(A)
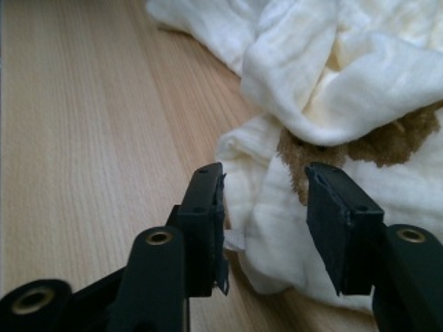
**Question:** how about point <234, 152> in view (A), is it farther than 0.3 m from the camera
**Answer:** no

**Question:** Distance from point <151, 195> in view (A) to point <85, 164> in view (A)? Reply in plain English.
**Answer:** The real-world distance between point <85, 164> in view (A) and point <151, 195> in view (A) is approximately 0.038 m.

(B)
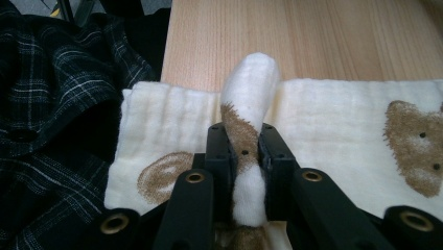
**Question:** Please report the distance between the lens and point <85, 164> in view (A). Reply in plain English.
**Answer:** Relative to the camera, point <85, 164> in view (A) sits at a depth of 0.143 m.

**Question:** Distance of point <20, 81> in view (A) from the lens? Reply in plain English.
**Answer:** Seen from the camera, point <20, 81> in view (A) lies at a depth of 0.178 m.

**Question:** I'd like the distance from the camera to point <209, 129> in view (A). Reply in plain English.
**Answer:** The camera sees point <209, 129> in view (A) at a depth of 0.143 m.

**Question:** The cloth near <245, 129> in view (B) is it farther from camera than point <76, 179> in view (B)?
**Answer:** no

